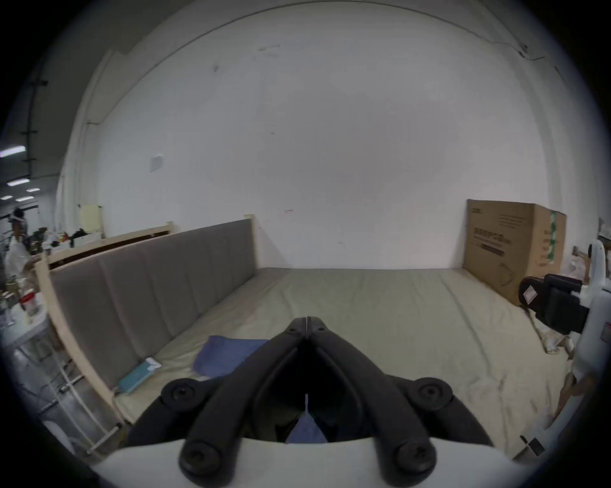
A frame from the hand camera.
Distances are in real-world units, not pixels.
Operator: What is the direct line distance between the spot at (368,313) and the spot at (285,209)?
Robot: approximately 80.7 centimetres
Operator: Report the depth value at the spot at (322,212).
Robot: approximately 112.0 centimetres
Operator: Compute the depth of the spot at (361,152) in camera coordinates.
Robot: approximately 98.9 centimetres
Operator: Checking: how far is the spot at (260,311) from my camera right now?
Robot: approximately 70.3 centimetres
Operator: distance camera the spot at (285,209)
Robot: approximately 116.1 centimetres
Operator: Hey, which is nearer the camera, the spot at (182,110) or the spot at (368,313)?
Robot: the spot at (368,313)
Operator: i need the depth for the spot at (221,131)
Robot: approximately 110.9 centimetres
